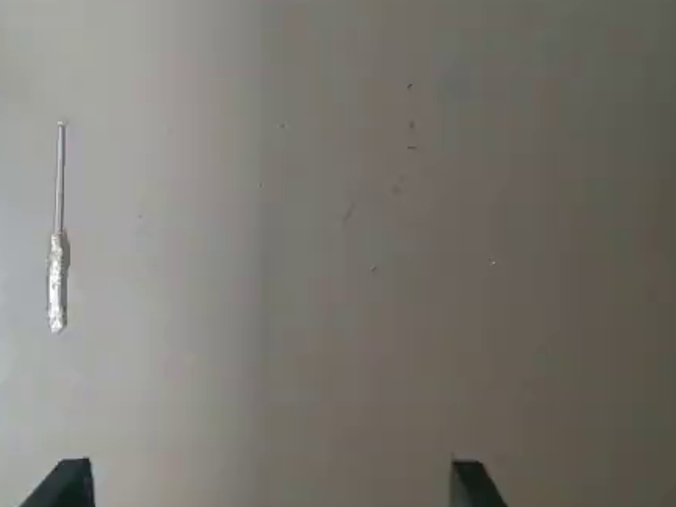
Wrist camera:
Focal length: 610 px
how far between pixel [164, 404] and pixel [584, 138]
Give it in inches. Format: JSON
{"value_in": 18.4}

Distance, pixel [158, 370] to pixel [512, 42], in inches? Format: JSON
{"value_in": 17.7}

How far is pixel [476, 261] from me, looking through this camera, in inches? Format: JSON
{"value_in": 22.7}

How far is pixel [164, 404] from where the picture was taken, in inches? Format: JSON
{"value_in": 22.5}

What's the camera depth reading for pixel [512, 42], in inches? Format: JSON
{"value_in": 22.0}

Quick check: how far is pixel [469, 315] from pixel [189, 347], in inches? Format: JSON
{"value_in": 10.5}

